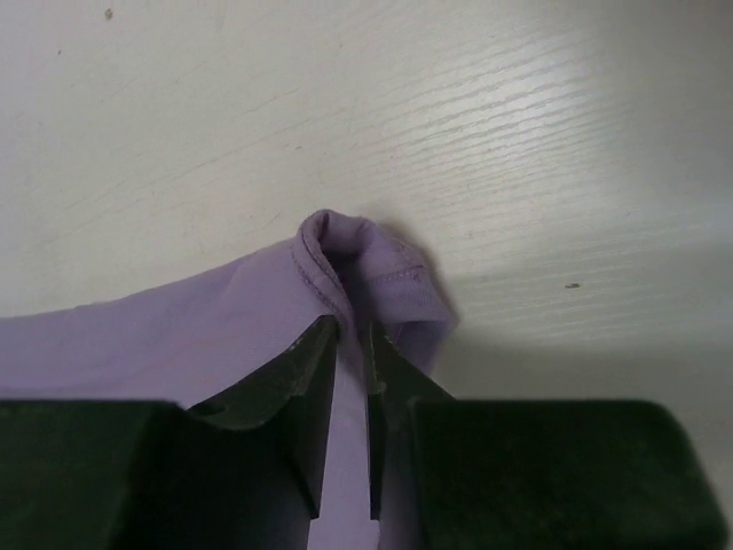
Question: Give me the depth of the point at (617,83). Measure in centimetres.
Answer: 12.8 cm, roughly.

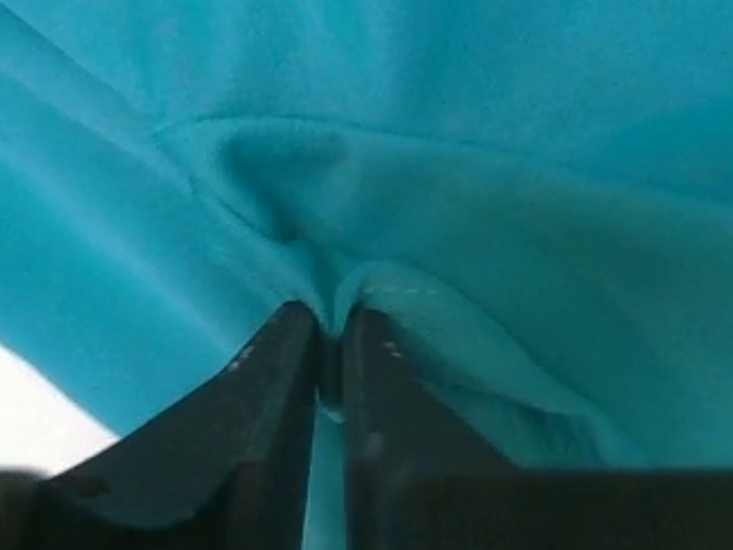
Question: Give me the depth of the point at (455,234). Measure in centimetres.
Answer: 15.0 cm, roughly.

